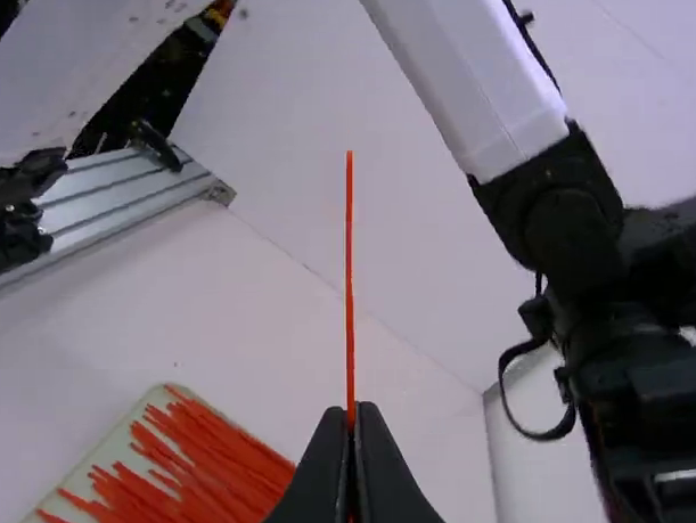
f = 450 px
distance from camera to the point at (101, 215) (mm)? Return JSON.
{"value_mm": 547}

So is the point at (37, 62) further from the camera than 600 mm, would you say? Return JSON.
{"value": false}

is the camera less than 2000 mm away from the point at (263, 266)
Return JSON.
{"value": true}

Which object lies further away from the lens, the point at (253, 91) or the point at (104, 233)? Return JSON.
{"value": "point at (253, 91)"}

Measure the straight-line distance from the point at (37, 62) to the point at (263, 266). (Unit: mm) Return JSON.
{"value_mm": 509}

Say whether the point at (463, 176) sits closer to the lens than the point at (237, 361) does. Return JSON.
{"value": false}

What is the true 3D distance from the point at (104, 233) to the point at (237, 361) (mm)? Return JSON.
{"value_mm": 223}

